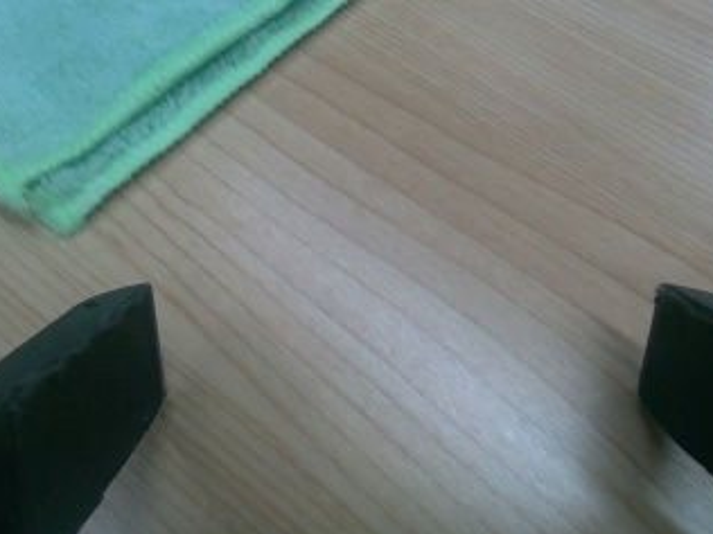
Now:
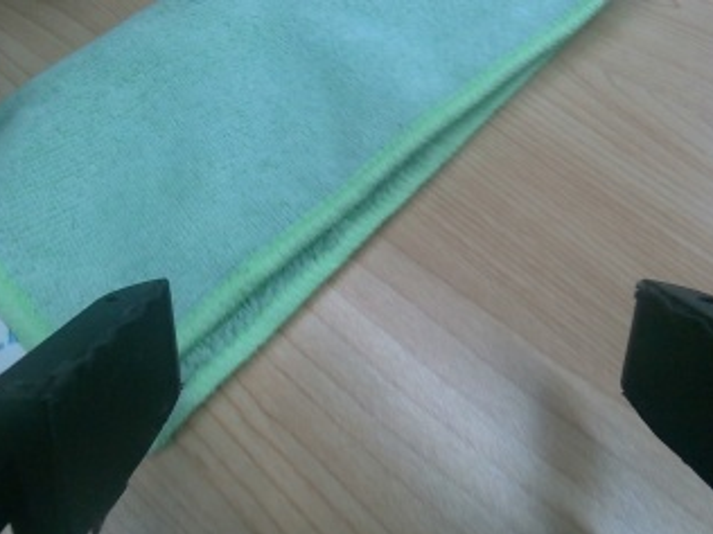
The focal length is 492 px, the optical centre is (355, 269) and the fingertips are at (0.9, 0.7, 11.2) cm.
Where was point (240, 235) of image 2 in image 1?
[157, 36]
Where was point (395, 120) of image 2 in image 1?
out of view
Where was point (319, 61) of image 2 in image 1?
out of view
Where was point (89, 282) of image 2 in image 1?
[3, 85]
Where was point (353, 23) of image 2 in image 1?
out of view
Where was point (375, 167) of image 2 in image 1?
out of view
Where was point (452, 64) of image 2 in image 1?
out of view
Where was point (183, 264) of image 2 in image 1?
[99, 64]
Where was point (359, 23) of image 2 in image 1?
out of view
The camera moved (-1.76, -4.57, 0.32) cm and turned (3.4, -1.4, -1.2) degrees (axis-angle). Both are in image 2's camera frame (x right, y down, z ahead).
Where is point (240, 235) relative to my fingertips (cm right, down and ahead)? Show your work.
In image 1: (157, 36)
Lens distortion: small
Without the rotation = (157, 36) rotated by (-3.4, 1.4, 1.2) degrees = (180, 69)
Shift in y = 69 - 235 = -166 px
Pixels from centre = 69 - 269 = -200 px
Depth = (focal length · move down - pixels from centre · move ahead) / shift = (492 · (-4.57) - (-200) · 0.32) / (-166) = (-2248.44 - (-64)) / (-166) = -2184.44 / (-166) = 13.2 cm
Right of the camera = (x - centre x) · depth / focal length = (240 - 355) · 13.2 / 492 = -3.1 cm
Down from the camera = (y - centre y) · depth / focal length = (235 - 269) · 13.2 / 492 = -0.9 cm
Offset = (right, down, depth) - fingertips = (-3.1, -0.9, 13.2) - (0.9, 0.7, 11.2) = (-4.0, -1.6, 2.0) cm
Between the fingers? no
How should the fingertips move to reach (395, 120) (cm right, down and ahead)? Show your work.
In image 1: out of view, so can't triangulate
Depth ≈ 14.9 cm
Right of the camera = (x - centre x) · depth / focal length = (395 - 355) · 14.9 / 492 = 1.2 cm
Down from the camera = (y - centre y) · depth / focal length = (120 - 269) · 14.9 / 492 = -4.5 cm
Offset = (right, down, depth) - fingertips = (1.2, -4.5, 14.9) - (0.9, 0.7, 11.2) = (0.3, -5.2, 3.7) cm
Between the fingers? no
